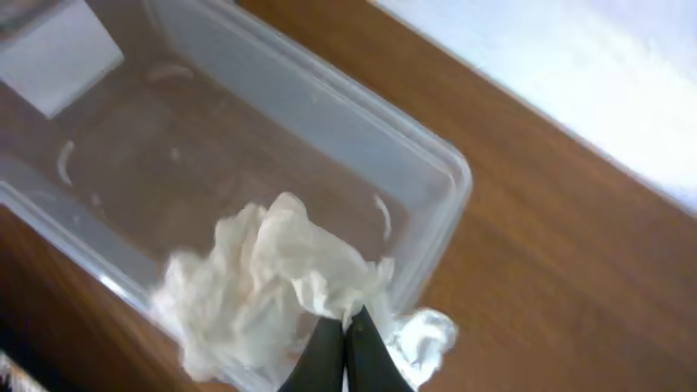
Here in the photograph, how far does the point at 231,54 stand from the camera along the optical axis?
0.302m

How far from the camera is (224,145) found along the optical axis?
0.328 metres

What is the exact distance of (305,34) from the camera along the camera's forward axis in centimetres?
38.8

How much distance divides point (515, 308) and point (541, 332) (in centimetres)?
2.9

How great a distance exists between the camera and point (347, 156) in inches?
12.38

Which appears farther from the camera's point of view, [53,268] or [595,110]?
[595,110]

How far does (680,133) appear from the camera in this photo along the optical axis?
1.028 feet

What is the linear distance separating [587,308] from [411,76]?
28.2 cm

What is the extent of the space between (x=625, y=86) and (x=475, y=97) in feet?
0.429

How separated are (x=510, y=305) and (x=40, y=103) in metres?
0.429

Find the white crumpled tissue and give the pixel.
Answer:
[261, 272]

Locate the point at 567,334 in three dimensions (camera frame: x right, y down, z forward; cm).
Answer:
(19.0, 12.0, 30.4)

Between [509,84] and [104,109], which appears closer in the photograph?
[104,109]

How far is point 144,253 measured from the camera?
0.286 meters

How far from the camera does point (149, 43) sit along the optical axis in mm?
335

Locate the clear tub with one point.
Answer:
(272,131)

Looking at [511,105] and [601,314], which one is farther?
[511,105]

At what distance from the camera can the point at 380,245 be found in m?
0.310

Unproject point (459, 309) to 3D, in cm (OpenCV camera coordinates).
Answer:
(9.4, 9.7, 30.2)
